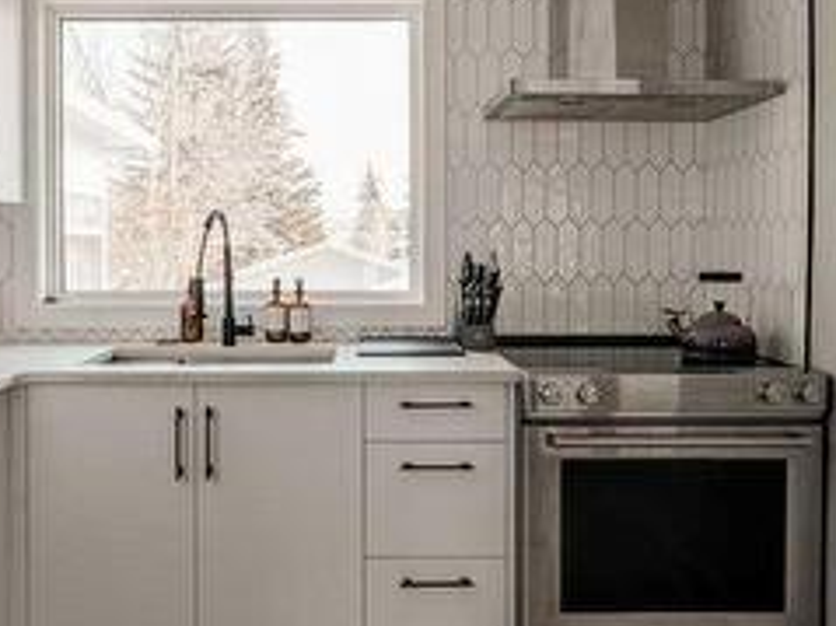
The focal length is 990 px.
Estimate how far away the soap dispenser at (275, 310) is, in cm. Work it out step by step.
Opposite edges: (275, 278), (275, 343)
Physical size ≈ 20.0 cm
Size in the image = 343 - 278 = 65 px
Depth = focal length * physical size / size in the image = 990 * 20.0 / 65 = 304.6 cm
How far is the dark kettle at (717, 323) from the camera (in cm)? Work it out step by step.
Opposite edges: (665, 325), (752, 326)
Physical size ≈ 22.9 cm
Size in the image = sqrt((752 - 665)^2 + (326 - 325)^2) = 87 px
Depth = focal length * physical size / size in the image = 990 * 22.9 / 87 = 260.6 cm
